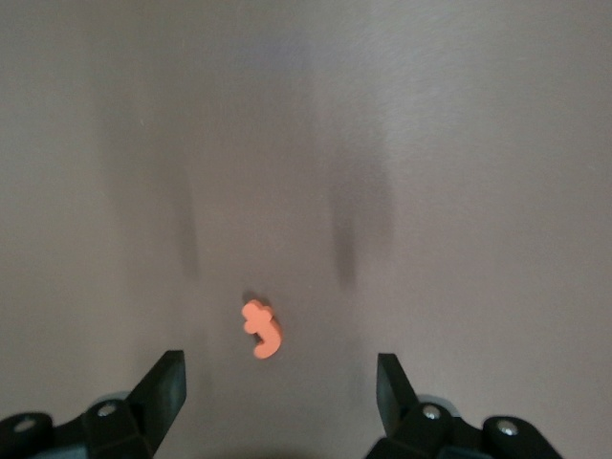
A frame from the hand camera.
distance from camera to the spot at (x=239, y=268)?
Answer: ~8.1 in.
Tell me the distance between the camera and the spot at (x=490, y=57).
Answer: ~7.3 in.
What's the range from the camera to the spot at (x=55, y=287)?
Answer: ~8.4 in.
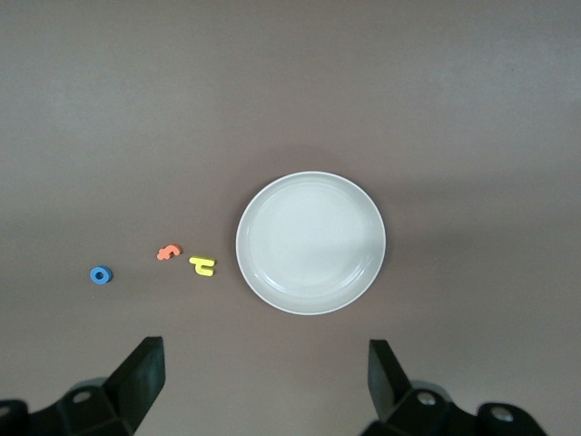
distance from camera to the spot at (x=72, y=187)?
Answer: ~17.9 in.
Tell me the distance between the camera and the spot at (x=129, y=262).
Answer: ~19.0 in.
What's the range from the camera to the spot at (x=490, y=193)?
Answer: ~18.9 in.
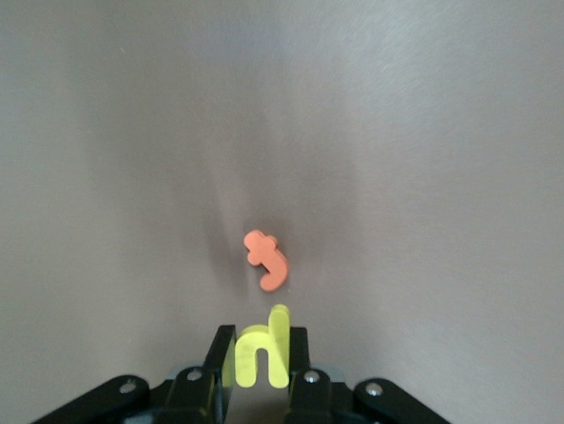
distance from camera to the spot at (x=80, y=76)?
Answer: ~7.6 in.
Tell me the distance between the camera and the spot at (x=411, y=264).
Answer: ~7.2 in.
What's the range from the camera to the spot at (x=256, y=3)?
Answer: ~7.0 in.
